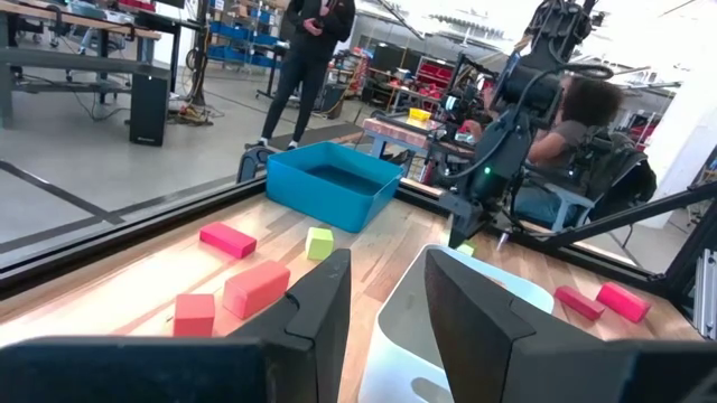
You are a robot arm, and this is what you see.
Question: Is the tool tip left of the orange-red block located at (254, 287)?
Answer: no

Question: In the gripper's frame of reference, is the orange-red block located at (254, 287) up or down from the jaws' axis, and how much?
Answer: 132 mm down

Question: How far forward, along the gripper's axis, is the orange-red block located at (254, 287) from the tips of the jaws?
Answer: about 195 mm

